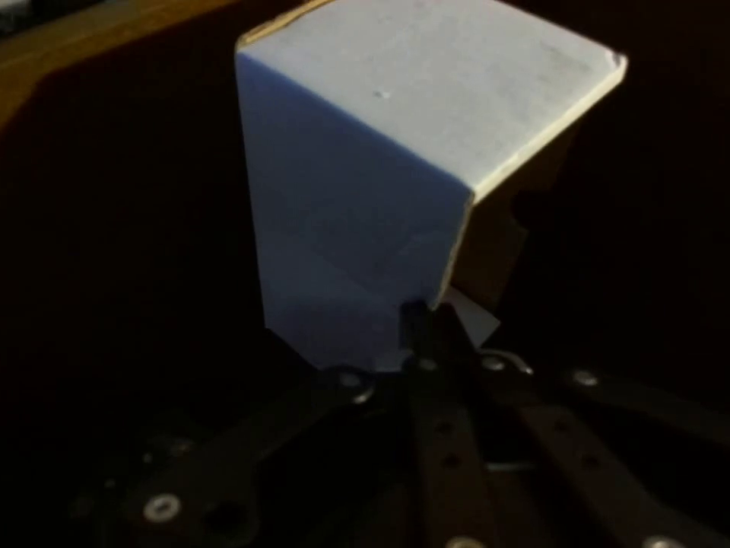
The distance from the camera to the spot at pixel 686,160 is 25 cm.
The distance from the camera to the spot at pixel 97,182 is 22 cm.
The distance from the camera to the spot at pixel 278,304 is 23 cm.
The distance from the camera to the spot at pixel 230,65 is 23 cm.
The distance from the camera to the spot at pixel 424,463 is 9 cm.
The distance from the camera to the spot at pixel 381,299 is 18 cm.
